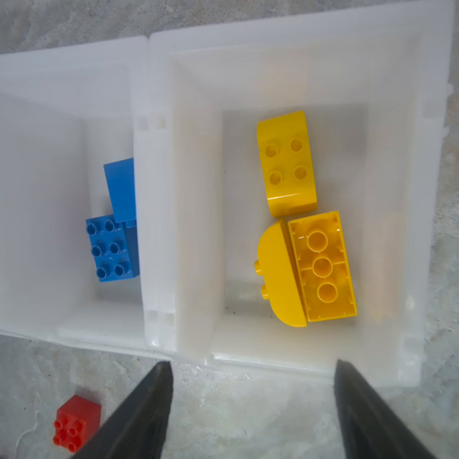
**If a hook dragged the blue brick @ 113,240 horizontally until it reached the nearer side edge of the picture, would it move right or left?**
left

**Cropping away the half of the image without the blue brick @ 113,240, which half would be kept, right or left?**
left

